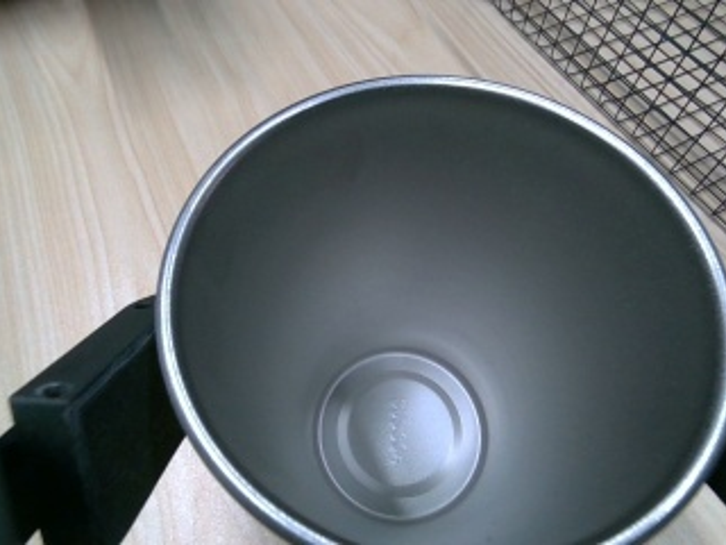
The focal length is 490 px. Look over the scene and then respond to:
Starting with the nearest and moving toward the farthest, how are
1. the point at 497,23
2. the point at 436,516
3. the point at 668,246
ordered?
the point at 668,246, the point at 436,516, the point at 497,23

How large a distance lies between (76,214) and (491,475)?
0.663 feet

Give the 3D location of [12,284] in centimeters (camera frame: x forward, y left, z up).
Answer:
(19.8, 14.1, -0.5)

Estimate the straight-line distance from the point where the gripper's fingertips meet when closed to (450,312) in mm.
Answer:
12

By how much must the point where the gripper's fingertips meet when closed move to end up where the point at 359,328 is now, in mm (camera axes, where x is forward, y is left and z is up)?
(9, 11, -5)

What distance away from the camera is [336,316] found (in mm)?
114

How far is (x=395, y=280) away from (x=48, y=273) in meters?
0.162

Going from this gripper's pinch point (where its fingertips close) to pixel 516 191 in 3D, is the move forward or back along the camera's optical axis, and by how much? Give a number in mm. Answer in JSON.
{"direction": "back", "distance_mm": 20}

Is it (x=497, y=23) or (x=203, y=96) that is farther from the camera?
(x=497, y=23)

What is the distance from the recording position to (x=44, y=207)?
218mm

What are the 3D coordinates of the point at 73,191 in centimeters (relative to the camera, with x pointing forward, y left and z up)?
(22.2, 13.1, 3.6)

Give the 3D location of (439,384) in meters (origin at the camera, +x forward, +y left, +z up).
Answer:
(0.126, -0.019, -0.029)

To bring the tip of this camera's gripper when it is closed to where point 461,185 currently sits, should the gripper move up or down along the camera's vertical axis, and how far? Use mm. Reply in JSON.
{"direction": "up", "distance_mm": 26}

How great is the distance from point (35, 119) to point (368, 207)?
0.751 ft

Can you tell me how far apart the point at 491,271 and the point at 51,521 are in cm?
8.5

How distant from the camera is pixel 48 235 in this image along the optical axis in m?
0.210

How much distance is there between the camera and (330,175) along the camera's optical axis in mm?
92

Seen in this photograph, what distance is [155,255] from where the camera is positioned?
20.6cm

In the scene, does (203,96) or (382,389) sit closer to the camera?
(382,389)

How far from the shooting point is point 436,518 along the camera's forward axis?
0.104 metres

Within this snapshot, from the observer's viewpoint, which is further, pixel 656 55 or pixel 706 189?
pixel 656 55

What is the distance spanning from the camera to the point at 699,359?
0.068 meters

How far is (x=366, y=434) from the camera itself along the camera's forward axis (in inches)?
4.72

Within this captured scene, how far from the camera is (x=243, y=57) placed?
0.271 meters

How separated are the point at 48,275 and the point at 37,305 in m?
0.013

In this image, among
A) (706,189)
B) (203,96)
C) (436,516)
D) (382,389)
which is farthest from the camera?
(203,96)

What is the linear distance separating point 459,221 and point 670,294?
0.040 meters
